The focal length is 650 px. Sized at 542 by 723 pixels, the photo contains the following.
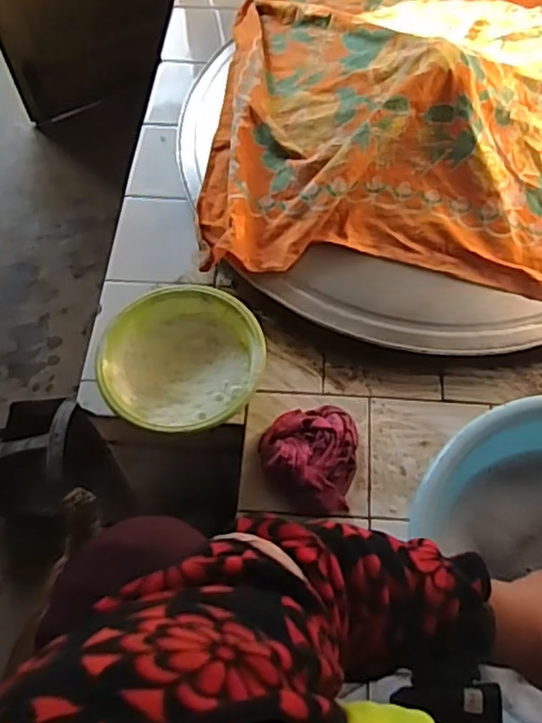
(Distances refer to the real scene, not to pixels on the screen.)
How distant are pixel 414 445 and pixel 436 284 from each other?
0.209 m

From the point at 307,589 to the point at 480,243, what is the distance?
0.618 metres

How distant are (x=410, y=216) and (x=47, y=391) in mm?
1085

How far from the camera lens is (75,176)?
1987 mm

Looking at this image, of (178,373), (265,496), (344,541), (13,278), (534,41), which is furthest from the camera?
(13,278)

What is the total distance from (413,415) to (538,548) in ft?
0.702

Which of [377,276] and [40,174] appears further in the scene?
[40,174]

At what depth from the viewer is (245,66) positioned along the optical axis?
3.219 ft

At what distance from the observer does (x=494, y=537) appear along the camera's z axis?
67.8cm

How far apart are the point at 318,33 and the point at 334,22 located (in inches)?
1.43

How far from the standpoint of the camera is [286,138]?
2.976ft

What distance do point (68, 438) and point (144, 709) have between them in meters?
1.165

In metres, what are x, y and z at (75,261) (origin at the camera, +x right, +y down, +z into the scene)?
(-0.521, -0.270, 1.769)

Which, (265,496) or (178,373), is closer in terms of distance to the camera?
(265,496)

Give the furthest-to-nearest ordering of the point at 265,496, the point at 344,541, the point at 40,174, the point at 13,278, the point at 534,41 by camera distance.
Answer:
the point at 40,174 → the point at 13,278 → the point at 534,41 → the point at 265,496 → the point at 344,541

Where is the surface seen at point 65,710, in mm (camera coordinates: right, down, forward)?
(-61, 104, 198)

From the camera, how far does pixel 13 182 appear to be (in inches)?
73.33

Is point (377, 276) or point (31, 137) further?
point (31, 137)

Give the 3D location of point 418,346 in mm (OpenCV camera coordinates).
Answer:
(188, -19, 815)

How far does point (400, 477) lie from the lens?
77.0 cm

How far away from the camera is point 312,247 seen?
0.849 metres

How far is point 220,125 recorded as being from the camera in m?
0.975

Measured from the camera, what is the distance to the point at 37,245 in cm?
178.0
